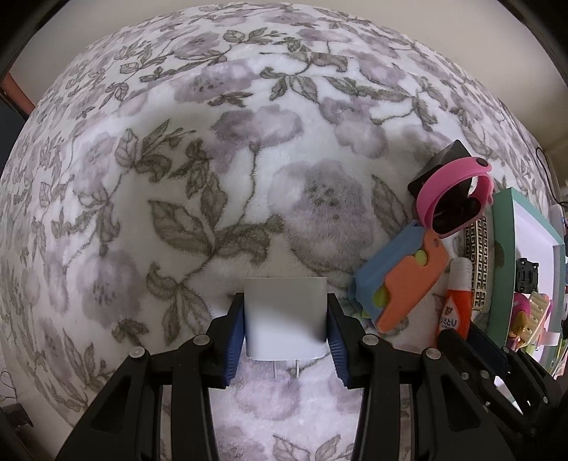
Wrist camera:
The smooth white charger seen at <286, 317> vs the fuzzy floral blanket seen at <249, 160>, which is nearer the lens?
the smooth white charger
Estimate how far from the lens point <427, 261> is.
11.4 cm
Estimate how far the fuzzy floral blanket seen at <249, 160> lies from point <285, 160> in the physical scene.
2.5 cm
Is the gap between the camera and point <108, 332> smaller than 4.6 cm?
no
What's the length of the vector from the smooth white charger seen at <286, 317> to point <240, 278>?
3.9 cm
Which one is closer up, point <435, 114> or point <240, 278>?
point <240, 278>
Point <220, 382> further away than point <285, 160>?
no
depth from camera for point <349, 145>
14.5 cm
